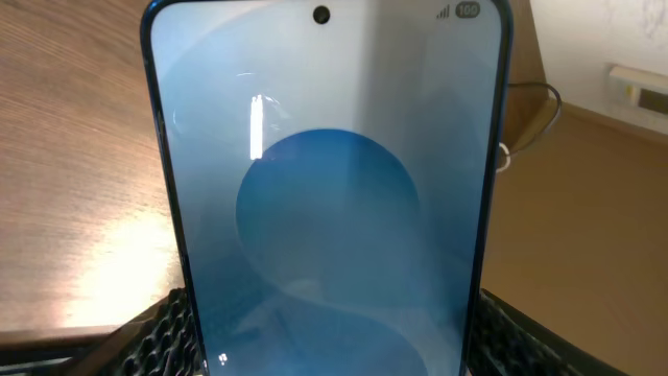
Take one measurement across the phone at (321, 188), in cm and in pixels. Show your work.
True size ≈ 7.4 cm
Edge pixels: (168, 188), (491, 188)
Size in pixels = 491 − 168 = 323 px
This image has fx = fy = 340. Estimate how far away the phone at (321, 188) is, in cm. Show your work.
Depth = focal length × true size / size in pixels = 340 × 7.4 / 323 = 7.8 cm
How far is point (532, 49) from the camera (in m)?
0.690
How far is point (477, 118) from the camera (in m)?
0.073
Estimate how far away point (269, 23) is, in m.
0.068
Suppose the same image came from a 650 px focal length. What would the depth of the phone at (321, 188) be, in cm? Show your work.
Depth = focal length × true size / size in pixels = 650 × 7.4 / 323 = 14.9 cm
